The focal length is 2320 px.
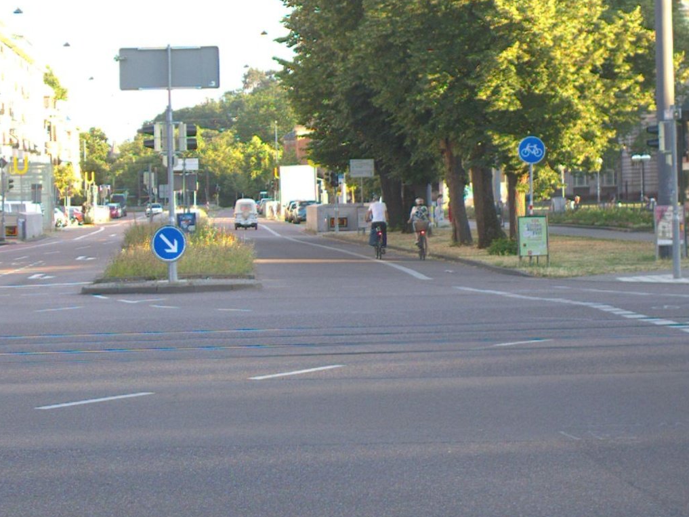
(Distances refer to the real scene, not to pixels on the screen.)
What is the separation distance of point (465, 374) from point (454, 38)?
4081 centimetres

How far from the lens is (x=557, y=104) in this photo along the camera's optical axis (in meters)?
59.4

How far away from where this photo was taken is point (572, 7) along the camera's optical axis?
187 ft

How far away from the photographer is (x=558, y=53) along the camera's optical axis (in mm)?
57528

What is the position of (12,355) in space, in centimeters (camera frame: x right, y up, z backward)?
(-342, -99, -2376)

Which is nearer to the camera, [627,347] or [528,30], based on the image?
[627,347]

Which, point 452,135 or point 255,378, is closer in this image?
point 255,378

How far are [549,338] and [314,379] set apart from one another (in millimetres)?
4800

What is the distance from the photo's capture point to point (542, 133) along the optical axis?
199ft

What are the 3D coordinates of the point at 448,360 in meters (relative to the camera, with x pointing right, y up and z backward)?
(0.96, -0.94, -21.54)

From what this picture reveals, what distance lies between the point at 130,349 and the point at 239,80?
22557 millimetres

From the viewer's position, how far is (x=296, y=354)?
22.9 m

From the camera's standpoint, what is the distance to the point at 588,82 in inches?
2300

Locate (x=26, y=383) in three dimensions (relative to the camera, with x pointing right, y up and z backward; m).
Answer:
(-2.71, -1.06, -19.71)

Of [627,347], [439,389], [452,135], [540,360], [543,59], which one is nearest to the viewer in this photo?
[439,389]

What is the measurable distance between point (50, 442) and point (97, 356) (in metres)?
7.96

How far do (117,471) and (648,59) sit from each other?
49.6 m

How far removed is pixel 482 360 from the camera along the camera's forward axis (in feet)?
71.1

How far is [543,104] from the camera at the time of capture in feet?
195

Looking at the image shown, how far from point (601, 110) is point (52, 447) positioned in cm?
4388

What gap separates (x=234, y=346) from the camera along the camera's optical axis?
2415cm

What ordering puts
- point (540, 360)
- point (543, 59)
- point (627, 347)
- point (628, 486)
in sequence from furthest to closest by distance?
point (543, 59)
point (627, 347)
point (540, 360)
point (628, 486)

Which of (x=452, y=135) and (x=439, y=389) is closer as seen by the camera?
(x=439, y=389)
